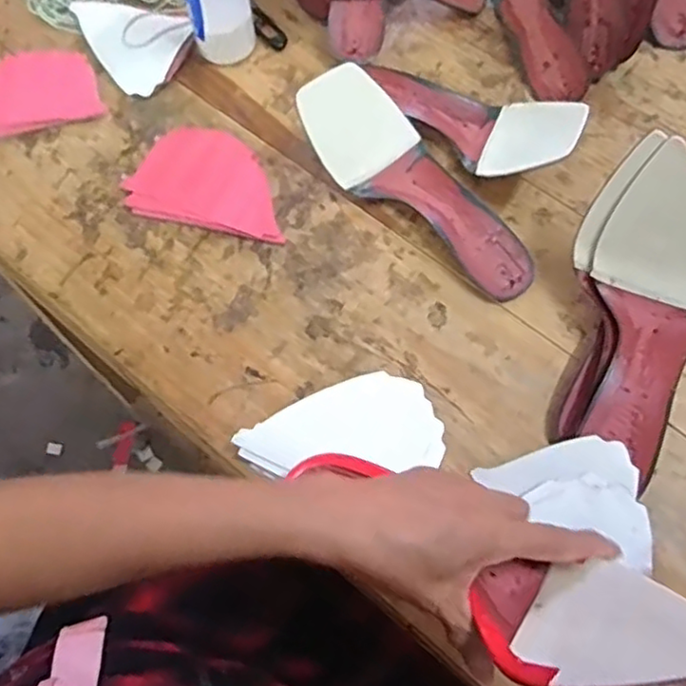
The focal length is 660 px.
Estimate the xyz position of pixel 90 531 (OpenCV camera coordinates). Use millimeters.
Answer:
(-126, 94, 330)

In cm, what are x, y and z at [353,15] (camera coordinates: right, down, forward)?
(1.1, -31.6, 63.7)

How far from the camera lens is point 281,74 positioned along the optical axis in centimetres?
64.6

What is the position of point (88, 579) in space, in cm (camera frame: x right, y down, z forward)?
(-12.7, 11.8, 32.9)

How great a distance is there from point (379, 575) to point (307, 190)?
360mm

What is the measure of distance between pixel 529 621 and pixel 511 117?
428mm

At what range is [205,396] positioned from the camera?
51.4 centimetres

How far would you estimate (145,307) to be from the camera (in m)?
0.544

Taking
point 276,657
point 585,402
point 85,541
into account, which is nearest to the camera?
point 85,541

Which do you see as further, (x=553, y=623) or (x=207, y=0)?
(x=207, y=0)

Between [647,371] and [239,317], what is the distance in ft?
1.036

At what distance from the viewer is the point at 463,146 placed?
1.924 feet

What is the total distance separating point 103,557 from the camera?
0.329m

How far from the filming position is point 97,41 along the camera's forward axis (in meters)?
0.651

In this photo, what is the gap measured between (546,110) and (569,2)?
0.142 metres

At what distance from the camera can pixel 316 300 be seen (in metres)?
0.546

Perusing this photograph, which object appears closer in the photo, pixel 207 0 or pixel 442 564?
pixel 442 564

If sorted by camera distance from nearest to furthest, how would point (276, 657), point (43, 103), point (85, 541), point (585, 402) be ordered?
point (85, 541)
point (585, 402)
point (276, 657)
point (43, 103)

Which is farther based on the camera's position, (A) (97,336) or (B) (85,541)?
(A) (97,336)

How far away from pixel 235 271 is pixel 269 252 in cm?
3.3

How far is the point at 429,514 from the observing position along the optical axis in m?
0.356

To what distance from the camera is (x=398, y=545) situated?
343 mm

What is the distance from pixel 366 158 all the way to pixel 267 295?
0.149 metres
